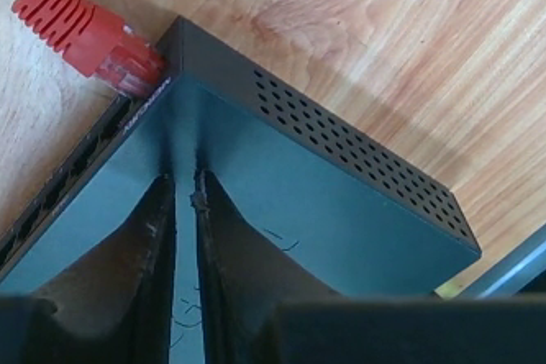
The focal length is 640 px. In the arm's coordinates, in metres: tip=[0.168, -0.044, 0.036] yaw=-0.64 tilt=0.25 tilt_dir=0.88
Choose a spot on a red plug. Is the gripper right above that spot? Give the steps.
Red plug: at (77, 28)
Going straight down, the gripper lands at: (184, 122)
Offset right in the picture ≈ -0.022 m
Offset up in the picture ≈ 0.038 m
Picture right, in the arm's axes = (cos(yaw), sin(yaw)) = (cos(-0.64), sin(-0.64)) = (0.802, -0.597)
Picture up, in the arm's axes = (-sin(yaw), cos(yaw)) = (0.597, 0.802)
Move = offset right × picture right + offset up × picture up = -0.022 × (0.802, -0.597) + 0.038 × (0.597, 0.802) = (0.005, 0.044) m
Goal = tip + move = (0.168, -0.044) + (0.005, 0.044) = (0.173, 0.000) m
Length of the move = √(0.005² + 0.044²) = 0.044 m
Lined up (within 0.02 m)? 0.044 ≥ 0.02, so no
